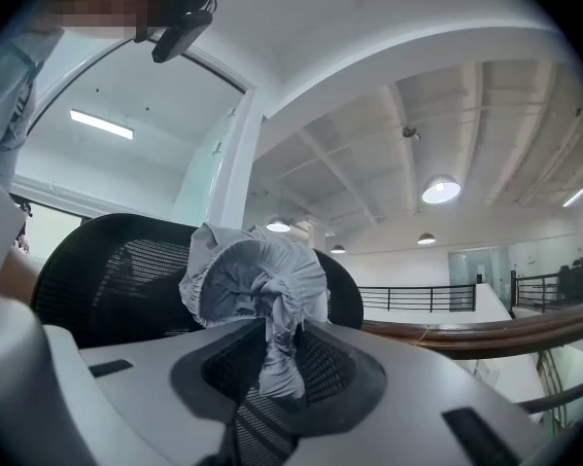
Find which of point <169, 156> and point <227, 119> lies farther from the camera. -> Point <169, 156>
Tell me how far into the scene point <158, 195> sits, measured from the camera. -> 256 cm
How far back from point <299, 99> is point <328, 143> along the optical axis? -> 186 cm
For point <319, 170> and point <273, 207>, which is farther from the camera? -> Point <273, 207>
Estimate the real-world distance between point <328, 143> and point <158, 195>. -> 352 cm
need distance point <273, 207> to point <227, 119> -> 371 cm
